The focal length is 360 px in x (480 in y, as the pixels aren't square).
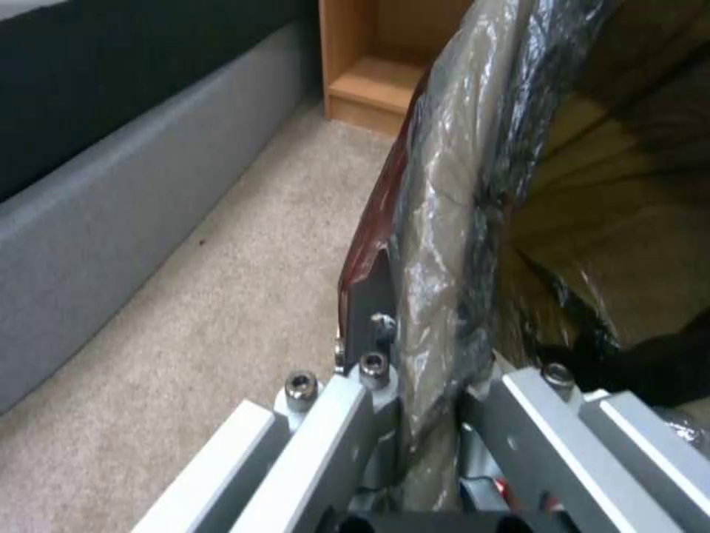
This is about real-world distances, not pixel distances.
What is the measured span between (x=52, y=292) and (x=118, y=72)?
0.792ft

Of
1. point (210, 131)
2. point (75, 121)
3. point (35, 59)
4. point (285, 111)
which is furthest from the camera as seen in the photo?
point (285, 111)

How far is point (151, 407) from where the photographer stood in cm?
49.4

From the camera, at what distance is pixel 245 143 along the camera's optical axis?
0.777 meters

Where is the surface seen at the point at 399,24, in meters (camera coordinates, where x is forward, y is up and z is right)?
(1.018, 0.525, 0.125)

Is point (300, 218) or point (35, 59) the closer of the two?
point (35, 59)

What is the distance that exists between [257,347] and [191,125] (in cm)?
30.9

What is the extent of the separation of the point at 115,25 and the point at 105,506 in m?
0.452

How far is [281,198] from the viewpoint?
2.491 feet

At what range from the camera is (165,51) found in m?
0.546

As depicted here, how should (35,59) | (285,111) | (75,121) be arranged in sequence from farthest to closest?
(285,111) → (75,121) → (35,59)

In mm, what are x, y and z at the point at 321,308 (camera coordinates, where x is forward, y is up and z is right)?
(589, -42, -55)

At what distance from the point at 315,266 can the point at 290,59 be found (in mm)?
436

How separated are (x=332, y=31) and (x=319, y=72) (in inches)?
7.24

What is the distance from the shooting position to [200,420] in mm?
482

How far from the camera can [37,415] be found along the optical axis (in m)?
0.490

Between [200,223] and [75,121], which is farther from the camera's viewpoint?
[200,223]

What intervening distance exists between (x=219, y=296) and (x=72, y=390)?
22.0 cm

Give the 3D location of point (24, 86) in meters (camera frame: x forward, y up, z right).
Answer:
(0.410, 0.160, -0.377)

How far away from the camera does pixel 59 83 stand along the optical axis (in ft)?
1.440

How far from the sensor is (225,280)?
62.9 centimetres

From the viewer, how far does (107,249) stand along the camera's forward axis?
537 mm

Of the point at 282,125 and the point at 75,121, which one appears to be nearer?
the point at 75,121
